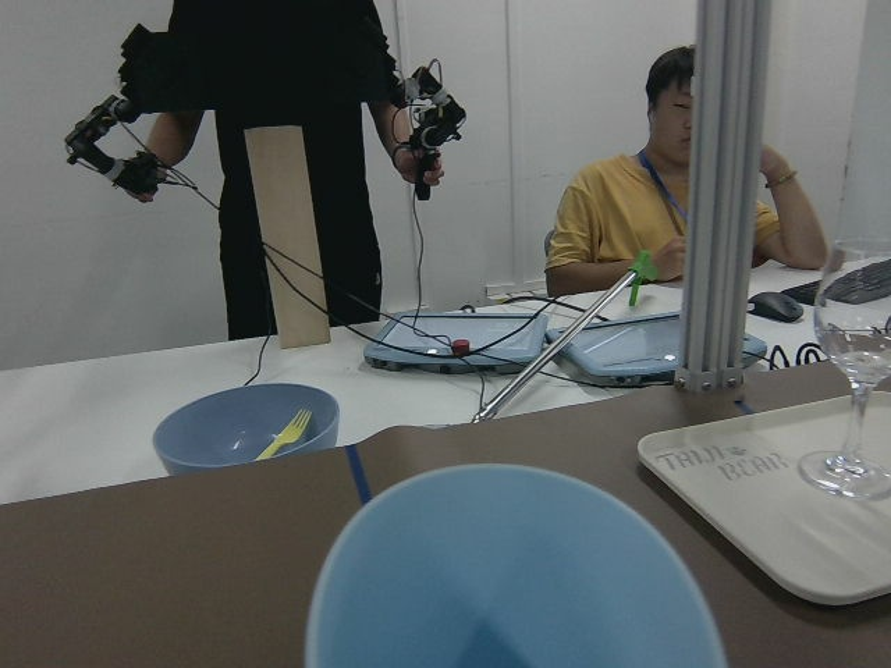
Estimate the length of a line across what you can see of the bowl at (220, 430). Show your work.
True span ≈ 19.5 cm
Opposite edges: (153, 440), (339, 407)
Span in pixels = sqrt((339 - 153)^2 + (440 - 407)^2) = 189 px
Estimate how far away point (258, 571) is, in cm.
46.2
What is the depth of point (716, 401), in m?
0.669
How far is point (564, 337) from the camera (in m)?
1.025
